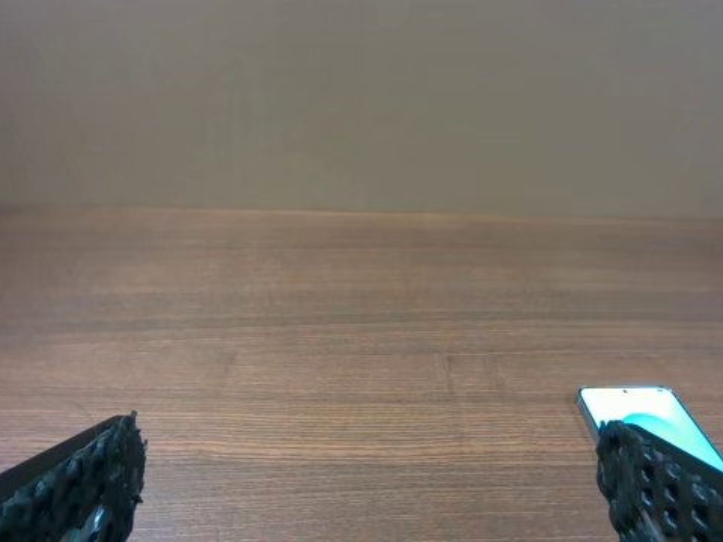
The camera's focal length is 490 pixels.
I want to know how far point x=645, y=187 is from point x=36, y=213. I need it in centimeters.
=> 76.9 centimeters.
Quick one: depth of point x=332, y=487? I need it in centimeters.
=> 28.4 centimeters.
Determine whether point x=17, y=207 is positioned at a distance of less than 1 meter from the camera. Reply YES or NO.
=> YES.
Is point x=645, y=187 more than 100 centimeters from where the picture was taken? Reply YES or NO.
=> NO.
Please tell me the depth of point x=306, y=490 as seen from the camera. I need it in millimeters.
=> 282 millimeters.
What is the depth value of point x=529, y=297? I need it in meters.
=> 0.463 meters.
